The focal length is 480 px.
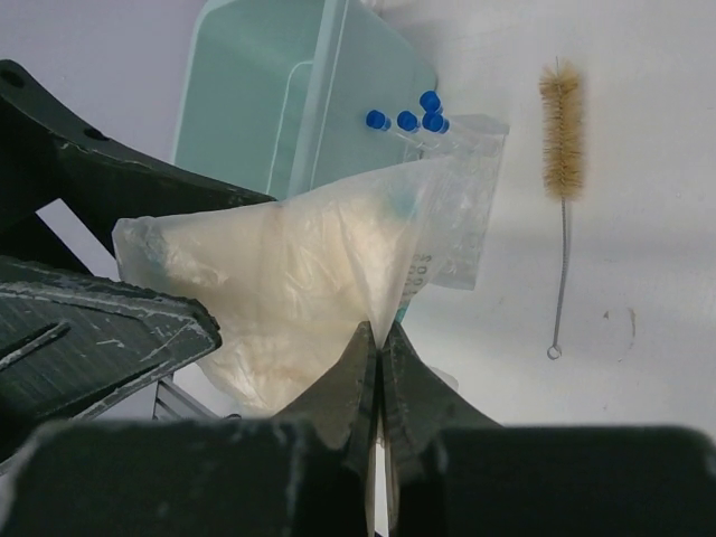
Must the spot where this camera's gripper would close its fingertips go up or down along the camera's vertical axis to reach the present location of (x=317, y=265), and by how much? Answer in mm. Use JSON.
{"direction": "up", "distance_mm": 20}

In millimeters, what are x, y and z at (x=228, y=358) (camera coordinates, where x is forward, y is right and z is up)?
(159, -42, -29)

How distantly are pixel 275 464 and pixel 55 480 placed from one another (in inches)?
0.56

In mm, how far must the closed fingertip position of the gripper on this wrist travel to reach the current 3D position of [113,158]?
116

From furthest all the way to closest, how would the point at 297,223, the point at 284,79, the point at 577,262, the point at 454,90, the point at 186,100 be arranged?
the point at 284,79, the point at 186,100, the point at 454,90, the point at 577,262, the point at 297,223

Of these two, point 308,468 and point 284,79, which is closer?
point 308,468

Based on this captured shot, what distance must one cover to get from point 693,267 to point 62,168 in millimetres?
324

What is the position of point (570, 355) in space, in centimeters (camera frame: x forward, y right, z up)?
(32.2, 14.6, -5.9)

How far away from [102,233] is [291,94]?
14.80 inches

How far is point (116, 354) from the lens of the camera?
0.128 m

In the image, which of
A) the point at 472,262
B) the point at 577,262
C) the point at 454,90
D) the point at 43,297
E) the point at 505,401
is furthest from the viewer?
the point at 454,90

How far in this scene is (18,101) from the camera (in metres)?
0.178

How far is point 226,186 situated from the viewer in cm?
18.0

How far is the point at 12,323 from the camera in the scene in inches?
4.98

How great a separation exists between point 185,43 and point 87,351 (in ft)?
2.286

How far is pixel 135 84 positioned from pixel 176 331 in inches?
26.41

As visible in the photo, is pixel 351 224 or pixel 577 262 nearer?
pixel 351 224

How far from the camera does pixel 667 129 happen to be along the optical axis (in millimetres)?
292

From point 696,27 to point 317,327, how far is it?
1.021ft

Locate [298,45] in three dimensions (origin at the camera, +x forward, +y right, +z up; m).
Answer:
(0.476, -0.058, 0.218)

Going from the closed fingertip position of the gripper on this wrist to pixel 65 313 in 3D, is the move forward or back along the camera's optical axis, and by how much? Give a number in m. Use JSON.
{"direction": "back", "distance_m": 0.025}

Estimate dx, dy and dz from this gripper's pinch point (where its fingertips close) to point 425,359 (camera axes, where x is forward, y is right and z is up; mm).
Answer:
(260, 51, -59)

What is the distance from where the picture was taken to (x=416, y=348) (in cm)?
41.6

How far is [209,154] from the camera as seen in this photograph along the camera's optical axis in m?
0.483

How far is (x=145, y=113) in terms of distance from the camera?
2.283 ft

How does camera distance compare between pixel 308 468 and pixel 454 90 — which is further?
pixel 454 90

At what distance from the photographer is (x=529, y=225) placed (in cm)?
35.3
